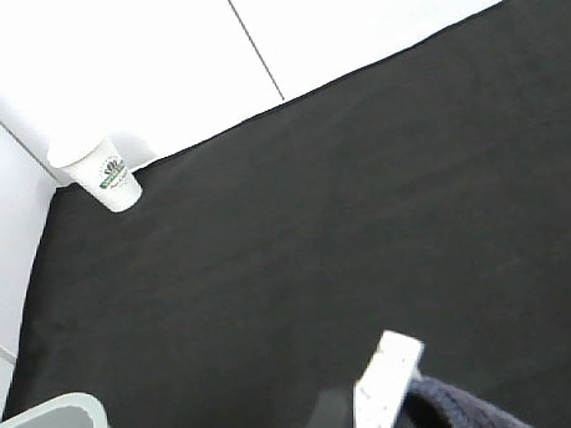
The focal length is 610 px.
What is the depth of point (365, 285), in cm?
64.9
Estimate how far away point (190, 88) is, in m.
0.94
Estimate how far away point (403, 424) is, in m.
0.10
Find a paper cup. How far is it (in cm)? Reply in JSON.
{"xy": [90, 161], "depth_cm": 86.2}
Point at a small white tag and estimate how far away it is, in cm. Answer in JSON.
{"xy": [380, 391], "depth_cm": 10.3}
